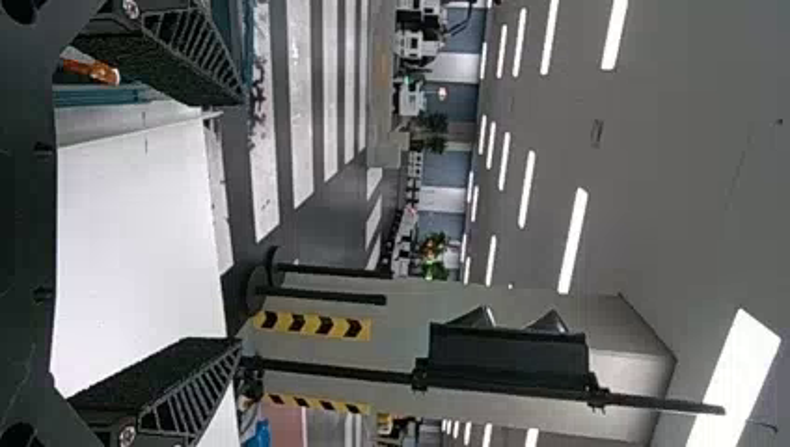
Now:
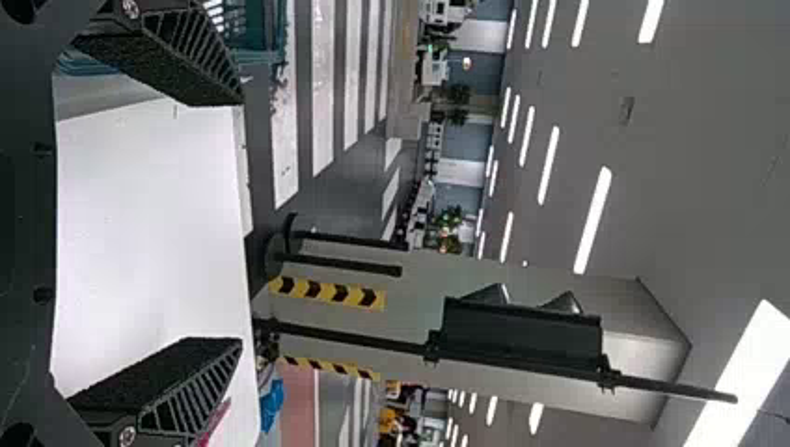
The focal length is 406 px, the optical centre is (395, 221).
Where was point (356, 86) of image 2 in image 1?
[335, 118]
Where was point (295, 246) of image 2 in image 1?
[277, 279]
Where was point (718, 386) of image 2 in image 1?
[706, 399]
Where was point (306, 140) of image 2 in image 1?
[286, 173]
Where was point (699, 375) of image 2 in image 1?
[687, 388]
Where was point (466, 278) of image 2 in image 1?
[451, 303]
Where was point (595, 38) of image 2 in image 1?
[562, 66]
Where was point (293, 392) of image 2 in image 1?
[279, 434]
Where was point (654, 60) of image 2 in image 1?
[617, 84]
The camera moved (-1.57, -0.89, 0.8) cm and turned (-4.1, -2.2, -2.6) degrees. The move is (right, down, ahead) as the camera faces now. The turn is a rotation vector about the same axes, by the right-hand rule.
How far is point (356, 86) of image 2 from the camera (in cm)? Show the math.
In image 1: (335, 118)
Lens distortion: small
Corrected for the turn = (335, 118) rotated by (4.1, 2.2, 2.6) degrees = (355, 85)
Shift in x = 355 - 356 = -1 px, too small to triangulate
Depth by eye ≈ 435.3 cm
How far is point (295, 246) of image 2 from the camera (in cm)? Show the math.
In image 1: (277, 279)
Lens distortion: small
Corrected for the turn = (277, 279) rotated by (4.1, 2.2, 2.6) degrees = (293, 244)
Shift in x = 293 - 295 = -2 px, too small to triangulate
Depth by eye ≈ 311.4 cm
